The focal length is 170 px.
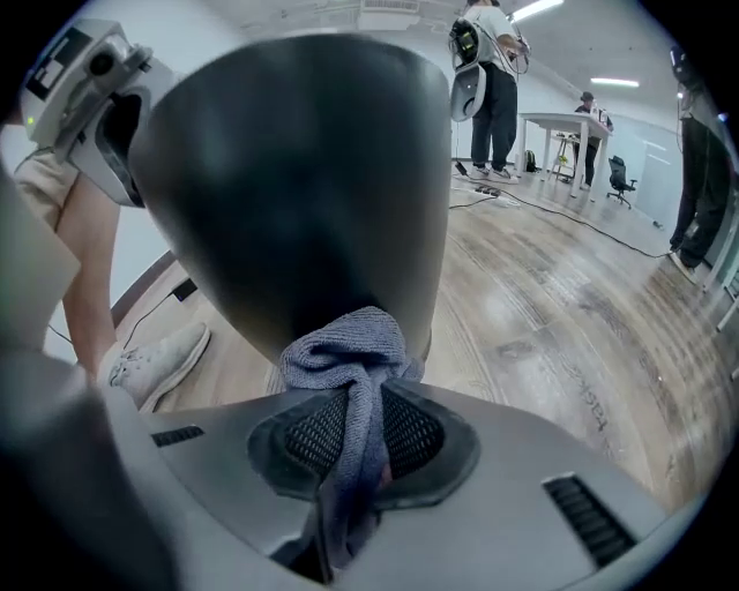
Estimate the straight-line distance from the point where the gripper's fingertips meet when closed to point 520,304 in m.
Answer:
0.30

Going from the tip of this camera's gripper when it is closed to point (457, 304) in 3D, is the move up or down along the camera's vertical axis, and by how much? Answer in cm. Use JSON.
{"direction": "up", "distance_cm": 3.7}

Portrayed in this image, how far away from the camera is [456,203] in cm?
64.7

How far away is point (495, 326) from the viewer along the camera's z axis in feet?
0.73

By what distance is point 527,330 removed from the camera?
0.20m

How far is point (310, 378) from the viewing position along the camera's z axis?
0.09 metres

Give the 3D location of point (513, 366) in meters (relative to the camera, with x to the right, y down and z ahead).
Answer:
(0.185, 0.092, 0.175)

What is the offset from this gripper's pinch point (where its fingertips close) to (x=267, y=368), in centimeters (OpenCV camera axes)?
(-14.3, 5.9, 12.5)

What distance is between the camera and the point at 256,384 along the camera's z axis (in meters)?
0.21

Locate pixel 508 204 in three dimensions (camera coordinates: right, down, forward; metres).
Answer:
(0.629, -0.398, 0.604)

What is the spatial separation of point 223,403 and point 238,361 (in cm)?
7.2

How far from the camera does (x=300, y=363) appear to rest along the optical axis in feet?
0.31

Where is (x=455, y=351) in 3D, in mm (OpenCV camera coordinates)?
(115, 75, 208)

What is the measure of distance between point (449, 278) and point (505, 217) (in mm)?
474

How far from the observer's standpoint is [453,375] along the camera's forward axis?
18.6 centimetres

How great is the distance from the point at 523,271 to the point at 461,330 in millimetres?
231

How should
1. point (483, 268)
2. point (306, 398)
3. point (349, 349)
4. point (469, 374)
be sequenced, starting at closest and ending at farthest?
1. point (306, 398)
2. point (349, 349)
3. point (469, 374)
4. point (483, 268)

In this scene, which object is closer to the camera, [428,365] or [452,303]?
[428,365]

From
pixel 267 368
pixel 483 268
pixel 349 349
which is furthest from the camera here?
pixel 483 268

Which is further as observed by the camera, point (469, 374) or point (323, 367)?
point (469, 374)

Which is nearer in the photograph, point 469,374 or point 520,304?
point 469,374

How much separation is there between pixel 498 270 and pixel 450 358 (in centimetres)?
23.6

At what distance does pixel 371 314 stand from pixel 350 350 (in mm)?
25

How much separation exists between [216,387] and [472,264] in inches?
20.70

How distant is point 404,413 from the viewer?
0.248ft

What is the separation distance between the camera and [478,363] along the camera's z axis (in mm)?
190

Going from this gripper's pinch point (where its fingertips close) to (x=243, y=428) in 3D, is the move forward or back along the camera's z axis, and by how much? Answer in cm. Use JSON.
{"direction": "back", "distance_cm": 6.3}
